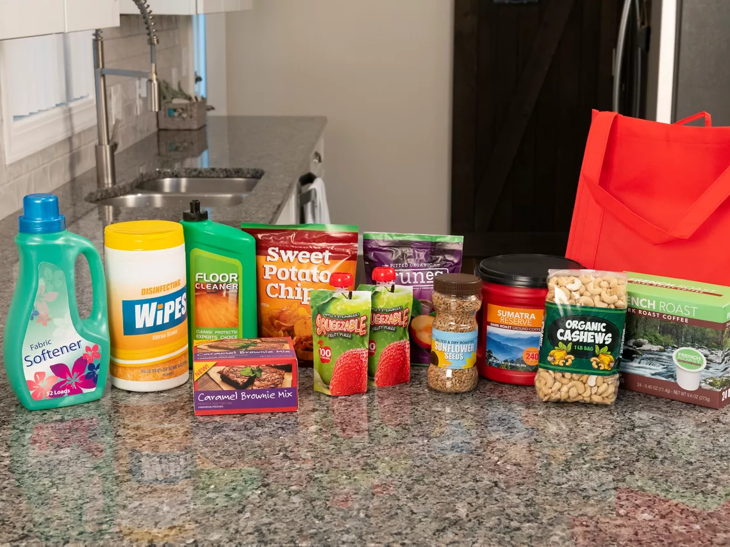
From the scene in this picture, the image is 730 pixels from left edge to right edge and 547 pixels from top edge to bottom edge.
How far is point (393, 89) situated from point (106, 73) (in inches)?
94.8

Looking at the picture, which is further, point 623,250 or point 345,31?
point 345,31

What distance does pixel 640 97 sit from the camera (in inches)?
112

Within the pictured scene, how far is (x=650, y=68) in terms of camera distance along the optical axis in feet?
8.58

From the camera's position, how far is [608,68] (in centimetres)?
455

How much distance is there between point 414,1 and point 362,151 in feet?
2.85

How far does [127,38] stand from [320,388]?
2.43 m

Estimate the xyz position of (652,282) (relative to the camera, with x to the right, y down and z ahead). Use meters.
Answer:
(0.38, 0.01, 1.08)

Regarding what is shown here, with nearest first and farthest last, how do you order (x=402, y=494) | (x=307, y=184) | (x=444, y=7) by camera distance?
(x=402, y=494) → (x=307, y=184) → (x=444, y=7)

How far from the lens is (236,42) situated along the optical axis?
4644 millimetres

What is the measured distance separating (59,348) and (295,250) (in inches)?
12.8

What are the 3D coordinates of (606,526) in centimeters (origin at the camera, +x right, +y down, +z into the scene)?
(23, 24, 78)

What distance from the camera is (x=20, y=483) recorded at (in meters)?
0.86

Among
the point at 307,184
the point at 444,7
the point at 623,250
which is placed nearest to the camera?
the point at 623,250

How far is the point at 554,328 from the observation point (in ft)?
3.35

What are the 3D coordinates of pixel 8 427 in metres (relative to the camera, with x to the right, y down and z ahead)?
(-0.42, 0.18, 0.98)

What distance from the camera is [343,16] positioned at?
4573mm

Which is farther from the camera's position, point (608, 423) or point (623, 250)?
point (623, 250)

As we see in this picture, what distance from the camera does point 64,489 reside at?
0.85 meters

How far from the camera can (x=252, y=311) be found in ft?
3.69

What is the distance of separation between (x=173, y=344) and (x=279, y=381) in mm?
161

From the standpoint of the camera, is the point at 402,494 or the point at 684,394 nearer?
the point at 402,494

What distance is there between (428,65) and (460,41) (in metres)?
0.21
